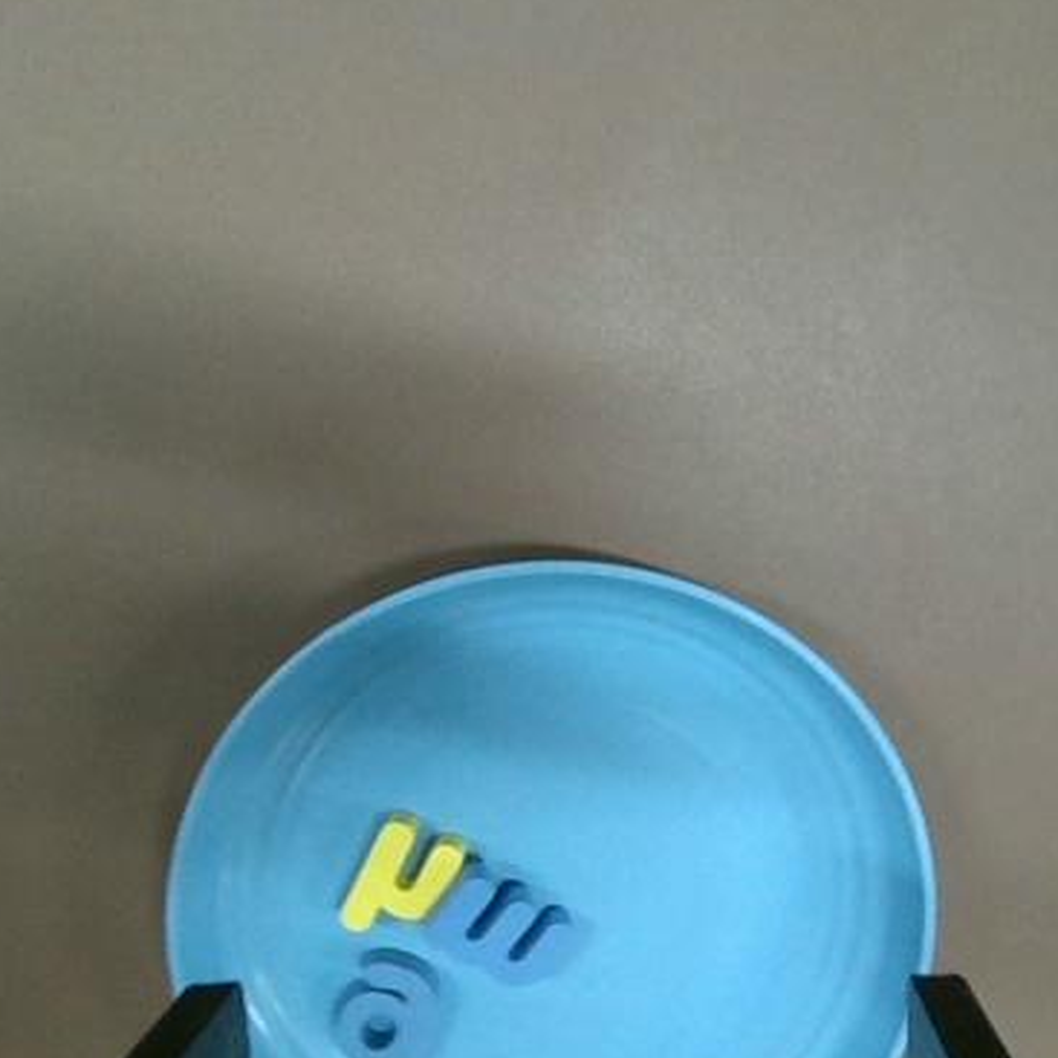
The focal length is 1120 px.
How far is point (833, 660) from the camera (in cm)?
30.3
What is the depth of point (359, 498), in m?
0.29
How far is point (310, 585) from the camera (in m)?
0.29
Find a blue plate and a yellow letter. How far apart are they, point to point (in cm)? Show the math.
Blue plate: at (625, 1016), depth: about 31.3 cm
Yellow letter: at (380, 891), depth: about 29.4 cm
Difference across the image: about 7.6 cm
Depth difference = 31.3 - 29.4 = 1.9 cm
Total distance = sqrt(difference across the image^2 + depth difference^2) = sqrt(7.6^2 + 1.9^2) = 7.8 cm
